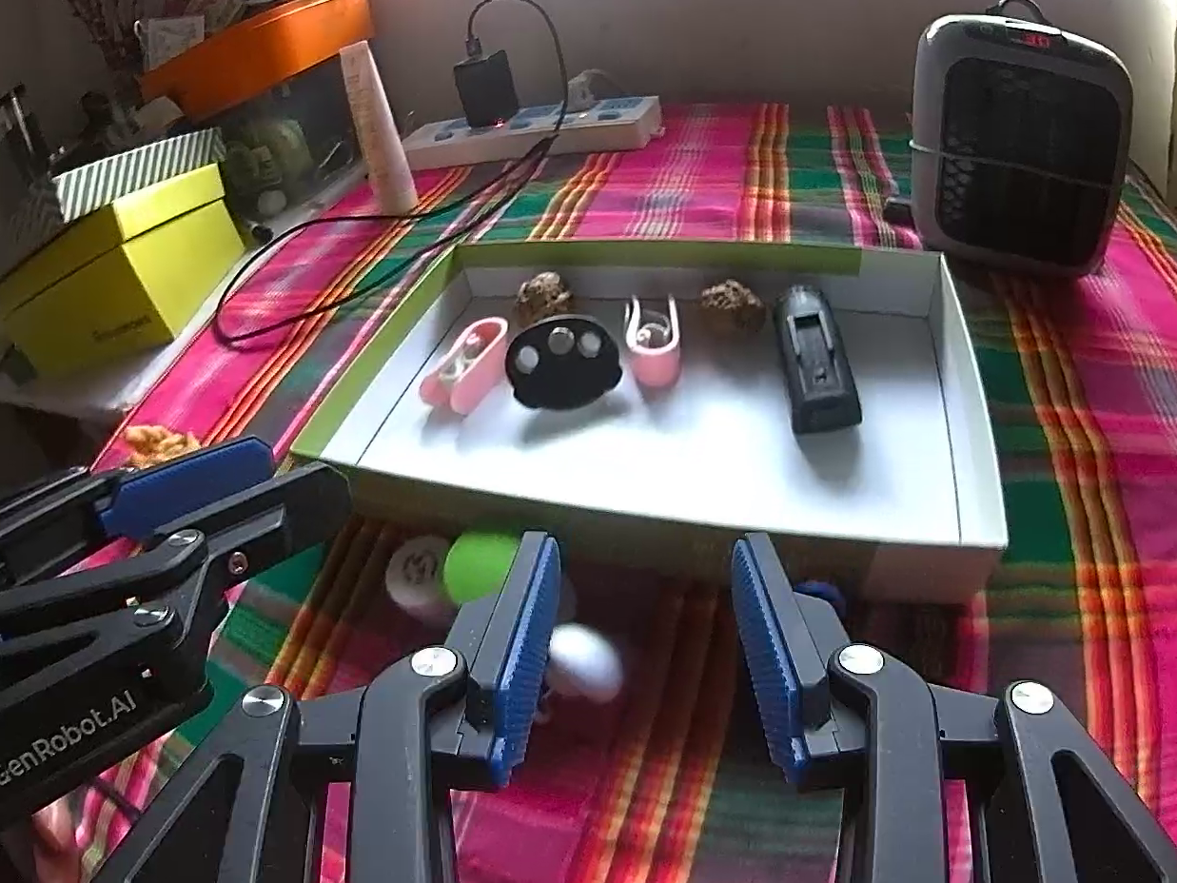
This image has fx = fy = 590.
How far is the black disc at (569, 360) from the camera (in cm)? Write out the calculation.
Physical size ≈ 4.6 cm
Opposite edges: (509, 382), (616, 344)
Apparent size = √((616 - 509)² + (382 - 344)²) = 114 px
Distance from the camera = focal length · physical size / apparent size = 590 · 4.6 / 114 = 23.8 cm
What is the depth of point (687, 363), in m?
0.247
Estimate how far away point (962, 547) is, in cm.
13.2
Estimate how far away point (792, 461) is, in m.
0.203
